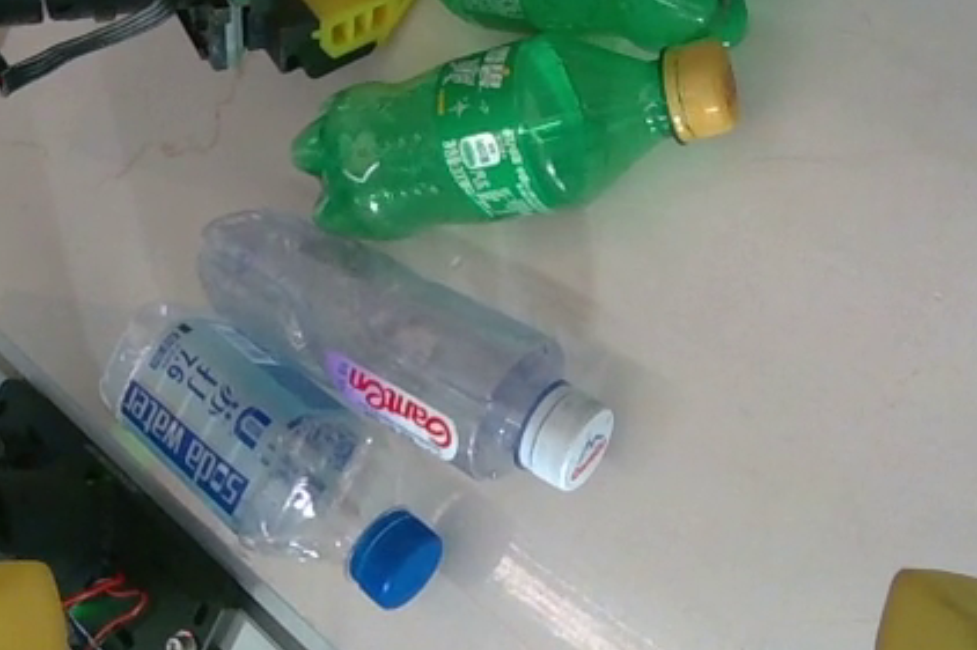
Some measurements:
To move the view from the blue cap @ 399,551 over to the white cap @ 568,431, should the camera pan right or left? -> right
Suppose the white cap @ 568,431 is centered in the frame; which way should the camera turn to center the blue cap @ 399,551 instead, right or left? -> left
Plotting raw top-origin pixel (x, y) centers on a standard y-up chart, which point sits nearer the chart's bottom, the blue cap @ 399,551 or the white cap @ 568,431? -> the white cap
